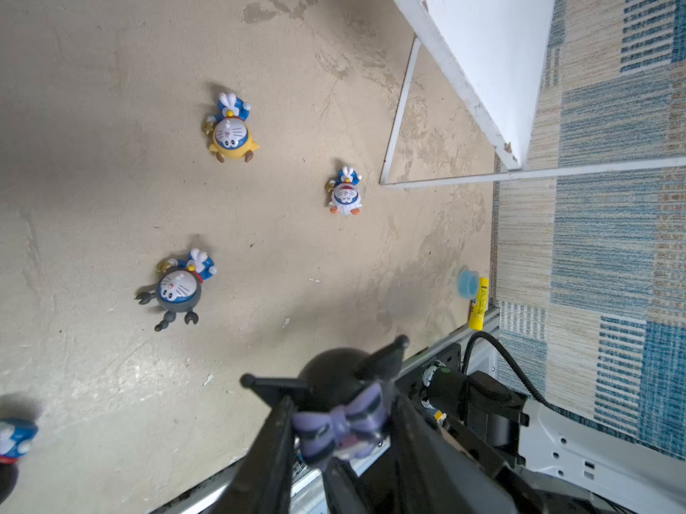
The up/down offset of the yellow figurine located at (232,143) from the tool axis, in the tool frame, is 5.6 cm up.
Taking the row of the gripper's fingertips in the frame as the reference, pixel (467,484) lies below it.
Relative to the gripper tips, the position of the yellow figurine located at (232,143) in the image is higher.
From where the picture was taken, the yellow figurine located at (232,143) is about 21.8 cm away.
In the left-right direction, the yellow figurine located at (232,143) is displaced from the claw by 8.5 cm to the left.
